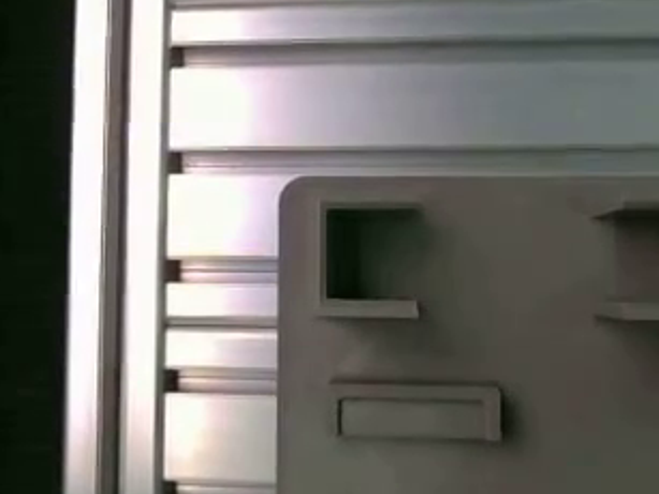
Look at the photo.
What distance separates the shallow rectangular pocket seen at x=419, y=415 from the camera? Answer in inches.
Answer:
11.9 inches
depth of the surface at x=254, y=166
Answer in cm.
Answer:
31.1 centimeters
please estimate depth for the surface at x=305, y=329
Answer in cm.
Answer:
29.9 centimeters
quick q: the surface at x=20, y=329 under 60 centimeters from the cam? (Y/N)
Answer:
N
